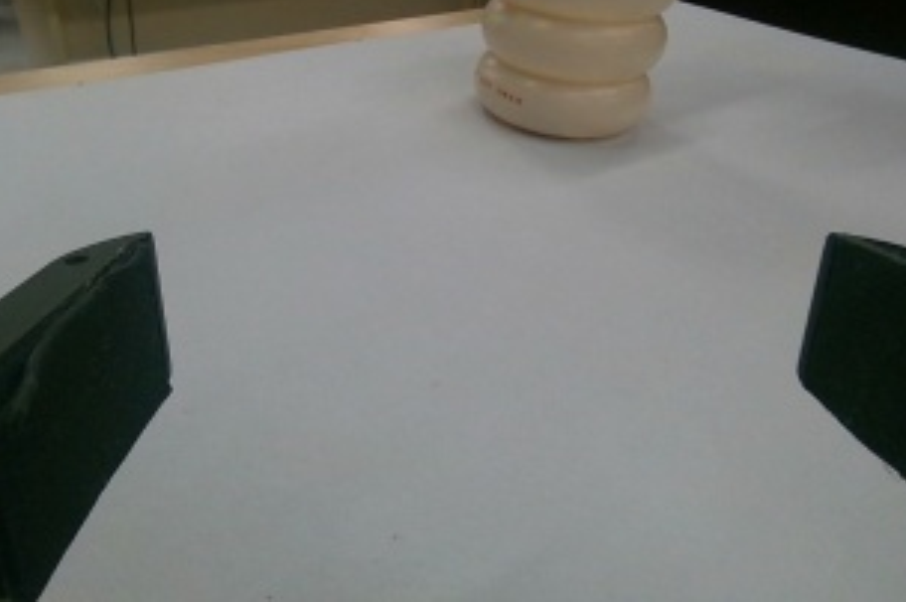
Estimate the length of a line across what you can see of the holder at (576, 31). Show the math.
Physical span ≈ 9.7 cm
Edges: (483, 26), (665, 39)
Apparent span = √((665 - 483)² + (39 - 26)²) = 182 px
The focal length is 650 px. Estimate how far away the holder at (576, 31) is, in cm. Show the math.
Depth = focal length · physical span / apparent span = 650 · 9.7 / 182 = 34.6 cm
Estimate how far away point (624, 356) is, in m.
0.219
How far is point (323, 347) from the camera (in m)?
0.213
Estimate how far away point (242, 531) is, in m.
0.157
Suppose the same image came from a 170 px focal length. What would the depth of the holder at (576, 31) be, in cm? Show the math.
Depth = focal length · physical span / apparent span = 170 · 9.7 / 182 = 9.1 cm
